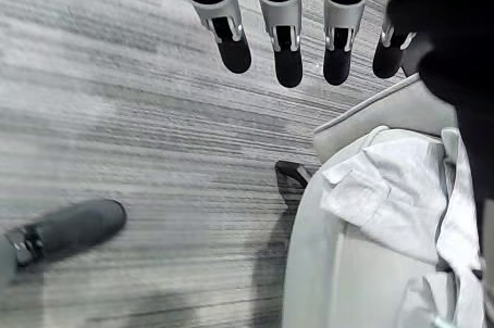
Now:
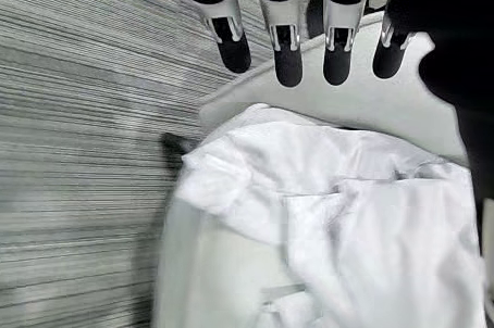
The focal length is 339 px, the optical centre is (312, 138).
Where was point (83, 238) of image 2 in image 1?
[217, 255]
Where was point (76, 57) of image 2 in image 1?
[214, 100]
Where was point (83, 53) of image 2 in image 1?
[219, 97]
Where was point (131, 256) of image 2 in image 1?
[252, 273]
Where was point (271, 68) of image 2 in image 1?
[391, 95]
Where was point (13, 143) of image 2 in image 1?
[169, 171]
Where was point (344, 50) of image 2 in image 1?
on the gripper
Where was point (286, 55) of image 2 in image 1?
on the gripper
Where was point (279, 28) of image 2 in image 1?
on the gripper
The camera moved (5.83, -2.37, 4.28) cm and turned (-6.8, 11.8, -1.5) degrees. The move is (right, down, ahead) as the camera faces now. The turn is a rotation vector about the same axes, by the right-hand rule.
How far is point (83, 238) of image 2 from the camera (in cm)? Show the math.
In image 1: (217, 255)
Lens distortion: small
With the camera's turn undone = (217, 255) rotated by (6.8, -11.8, 1.5) degrees = (138, 216)
Shift in x = 138 - 83 = 55 px
Pixels from centre = 138 - 312 = -174 px
Depth = (focal length × move right - pixels from centre × move ahead) / shift = (339 × 5.83 - (-174) × 4.28) / 55 = (1976.37 - (-744.72)) / 55 = 2721.09 / 55 = 49.5 cm
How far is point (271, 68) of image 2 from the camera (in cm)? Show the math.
In image 1: (391, 95)
Lens distortion: small
With the camera's turn undone = (391, 95) rotated by (6.8, -11.8, 1.5) degrees = (322, 56)
Shift in x = 322 - 271 = 51 px
Pixels from centre = 322 - 312 = 10 px
Depth = (focal length × move right - pixels from centre × move ahead) / shift = (339 × 5.83 - 10 × 4.28) / 51 = (1976.37 - 42.8) / 51 = 1933.57 / 51 = 37.9 cm
